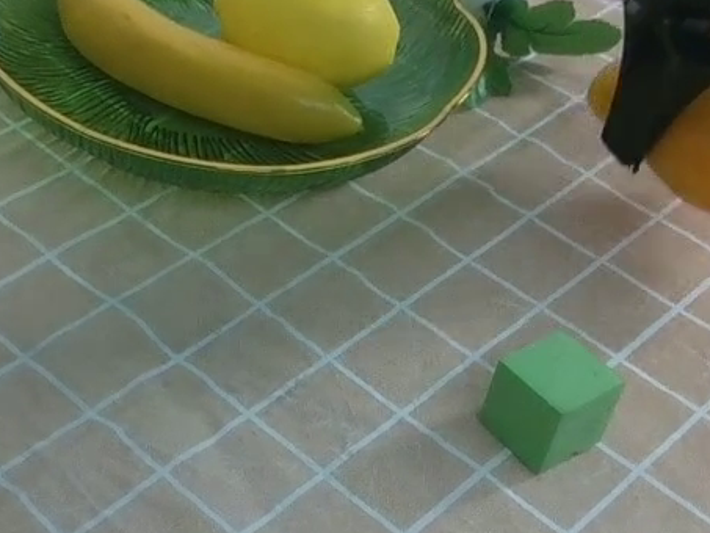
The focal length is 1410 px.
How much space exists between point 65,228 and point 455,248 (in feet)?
0.599

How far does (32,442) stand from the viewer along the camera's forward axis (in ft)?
1.747

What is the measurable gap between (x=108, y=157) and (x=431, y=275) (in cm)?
15.8

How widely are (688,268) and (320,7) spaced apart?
0.213 m

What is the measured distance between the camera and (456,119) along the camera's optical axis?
76.2 centimetres

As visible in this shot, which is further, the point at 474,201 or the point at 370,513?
the point at 474,201

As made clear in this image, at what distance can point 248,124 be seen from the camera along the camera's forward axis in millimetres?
677

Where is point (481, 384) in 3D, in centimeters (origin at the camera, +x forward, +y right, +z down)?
(61.0, 5.3, 5.0)

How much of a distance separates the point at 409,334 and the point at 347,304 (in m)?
0.031

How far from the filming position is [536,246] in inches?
27.25

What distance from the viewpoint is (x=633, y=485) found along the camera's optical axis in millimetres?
584

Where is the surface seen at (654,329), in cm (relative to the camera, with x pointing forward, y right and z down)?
(66.1, 13.3, 2.9)

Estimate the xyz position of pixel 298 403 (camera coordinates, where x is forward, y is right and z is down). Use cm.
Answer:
(57.9, -2.3, 5.6)

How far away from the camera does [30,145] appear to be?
0.676 metres

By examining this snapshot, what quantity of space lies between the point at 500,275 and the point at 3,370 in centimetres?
23.8

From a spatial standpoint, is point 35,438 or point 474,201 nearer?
point 35,438

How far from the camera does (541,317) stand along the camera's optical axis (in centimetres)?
65.2

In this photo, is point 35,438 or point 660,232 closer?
point 35,438

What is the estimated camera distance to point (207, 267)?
2.077 feet

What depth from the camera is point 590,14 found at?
87.2 centimetres

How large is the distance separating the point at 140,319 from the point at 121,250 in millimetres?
45
